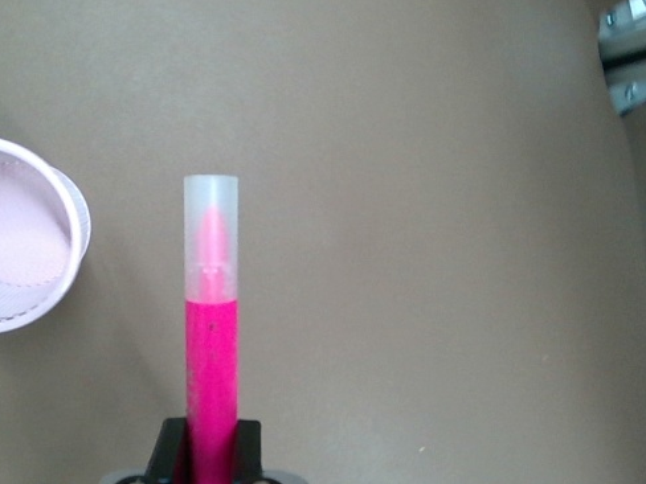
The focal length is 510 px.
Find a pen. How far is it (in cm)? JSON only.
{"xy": [212, 345], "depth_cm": 14.5}
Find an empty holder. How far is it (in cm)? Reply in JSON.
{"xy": [13, 225], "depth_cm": 31.8}
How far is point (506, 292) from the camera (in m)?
0.414
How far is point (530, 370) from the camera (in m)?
0.430
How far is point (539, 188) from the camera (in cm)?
40.9
